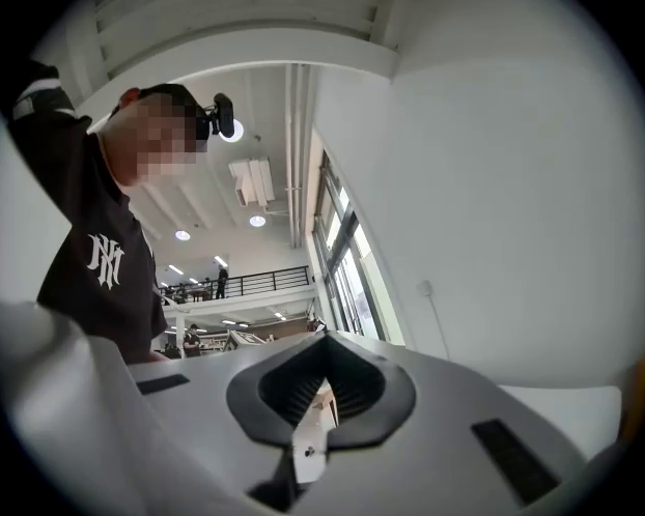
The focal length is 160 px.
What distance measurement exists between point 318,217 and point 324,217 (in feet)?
1.161

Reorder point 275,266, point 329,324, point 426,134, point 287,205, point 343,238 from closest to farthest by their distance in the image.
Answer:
point 426,134, point 343,238, point 329,324, point 287,205, point 275,266

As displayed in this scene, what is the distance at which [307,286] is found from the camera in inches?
246.40

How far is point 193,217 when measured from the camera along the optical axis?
5.187 meters

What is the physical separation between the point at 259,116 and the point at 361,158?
139.54 inches

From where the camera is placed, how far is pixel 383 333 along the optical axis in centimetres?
203.3

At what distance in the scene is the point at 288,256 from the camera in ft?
22.542

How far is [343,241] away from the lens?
9.531 feet

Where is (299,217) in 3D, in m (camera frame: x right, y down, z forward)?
(-0.852, -1.493, 5.530)

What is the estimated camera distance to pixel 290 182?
4.105 metres

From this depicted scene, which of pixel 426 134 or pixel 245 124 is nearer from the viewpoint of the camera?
pixel 426 134

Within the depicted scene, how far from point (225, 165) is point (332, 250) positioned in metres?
4.160

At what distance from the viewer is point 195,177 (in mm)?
3844

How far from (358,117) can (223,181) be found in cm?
502.0

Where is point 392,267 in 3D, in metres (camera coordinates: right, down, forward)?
(0.565, 0.082, 1.196)

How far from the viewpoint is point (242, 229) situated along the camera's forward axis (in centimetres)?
710.3

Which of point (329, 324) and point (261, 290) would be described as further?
point (261, 290)

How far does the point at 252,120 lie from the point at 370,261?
431.6 centimetres

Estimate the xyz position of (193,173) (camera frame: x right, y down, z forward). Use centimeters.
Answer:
(-406.4, -263.1, 367.9)

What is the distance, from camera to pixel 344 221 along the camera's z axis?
2557 mm

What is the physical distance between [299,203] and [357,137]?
12.680ft

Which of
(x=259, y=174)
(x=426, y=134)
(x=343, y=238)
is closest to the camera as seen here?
(x=426, y=134)

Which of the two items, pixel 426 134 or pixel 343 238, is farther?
pixel 343 238
